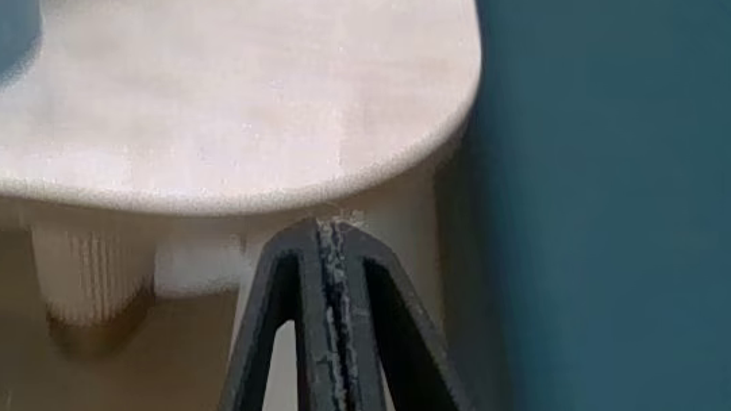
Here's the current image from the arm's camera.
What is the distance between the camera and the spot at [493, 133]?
Approx. 935 mm.

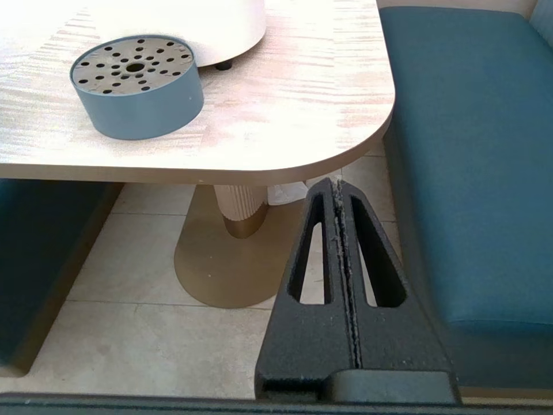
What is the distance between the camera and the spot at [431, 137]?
Approx. 804 mm.

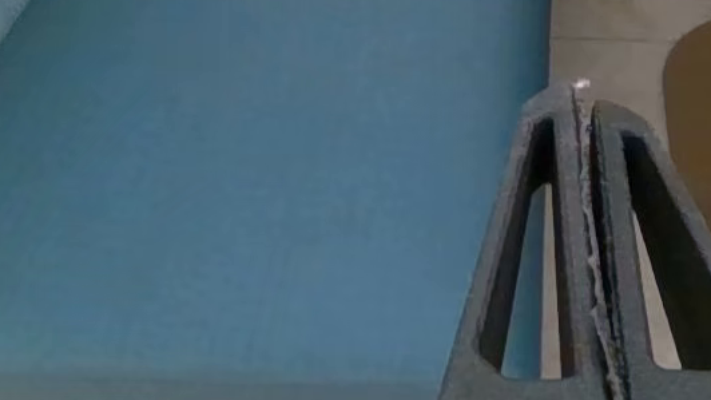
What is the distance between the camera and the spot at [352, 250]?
Approx. 647 mm.

